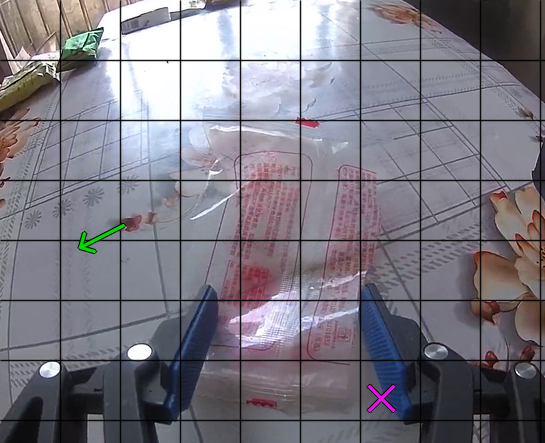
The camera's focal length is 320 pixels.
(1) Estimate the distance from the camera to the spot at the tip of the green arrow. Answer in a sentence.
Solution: The estimated depth of the spot at the tip of the green arrow from the camera is 0.150 meters.
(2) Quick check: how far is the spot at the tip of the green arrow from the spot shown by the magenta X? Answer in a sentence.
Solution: The actual distance between the spot at the tip of the green arrow and the spot shown by the magenta X is close to 0.160 meters.
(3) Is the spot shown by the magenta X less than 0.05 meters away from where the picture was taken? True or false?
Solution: False.
